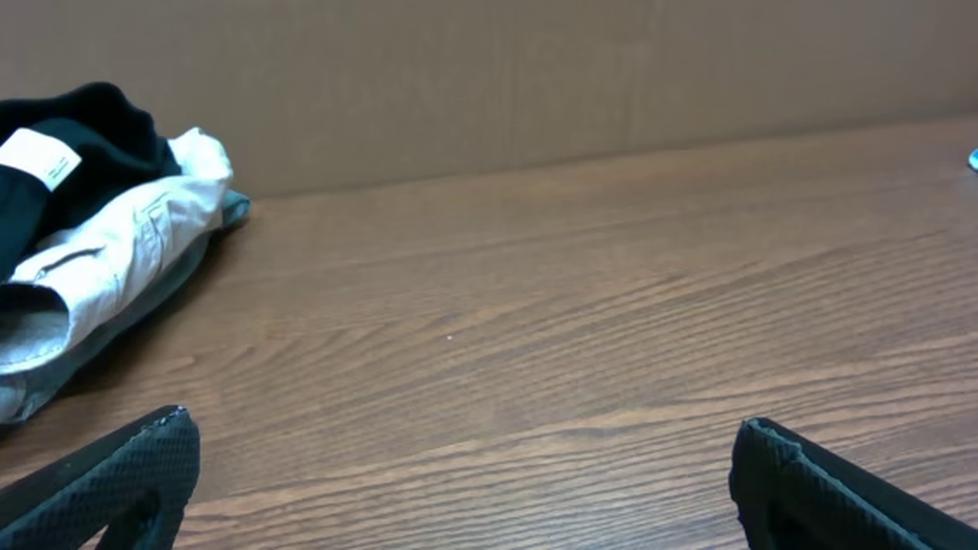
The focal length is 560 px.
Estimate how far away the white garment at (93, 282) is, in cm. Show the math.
True size ≈ 5.6 cm
Edges: (56, 234), (117, 313)
Apparent size = sqrt((117 - 56)^2 + (313 - 234)^2) = 100 px
Depth = focal length * true size / apparent size = 560 * 5.6 / 100 = 31.4 cm
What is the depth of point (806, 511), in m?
0.07
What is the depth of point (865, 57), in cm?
70.7
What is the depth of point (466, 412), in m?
0.33
